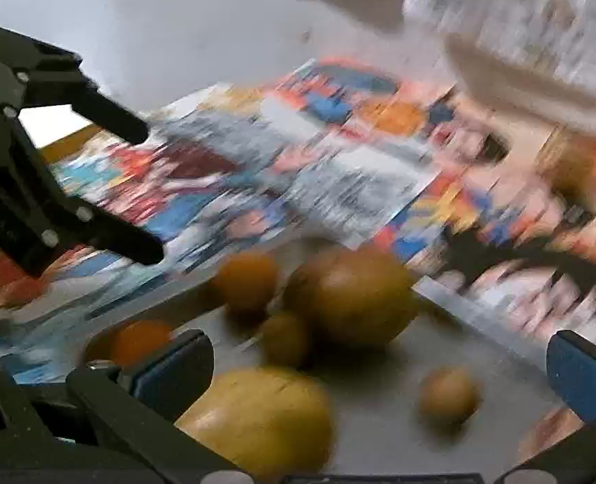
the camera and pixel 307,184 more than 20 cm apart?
yes
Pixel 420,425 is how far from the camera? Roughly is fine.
23 cm
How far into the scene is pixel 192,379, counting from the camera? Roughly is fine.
12 cm
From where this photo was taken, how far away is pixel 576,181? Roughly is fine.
39 cm
